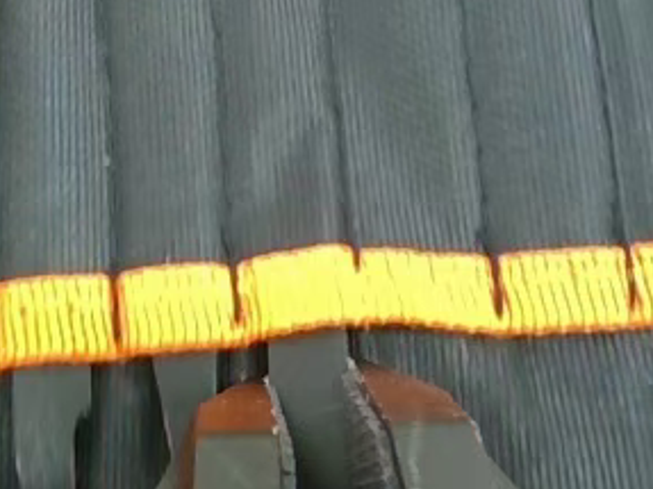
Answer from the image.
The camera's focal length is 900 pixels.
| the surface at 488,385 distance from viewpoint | 4 in |
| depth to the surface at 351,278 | 4 in |
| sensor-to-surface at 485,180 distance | 4 in |
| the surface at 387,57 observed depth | 5 in |
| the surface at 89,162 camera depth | 4 in |
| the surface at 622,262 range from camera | 4 in |
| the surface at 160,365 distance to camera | 4 in |
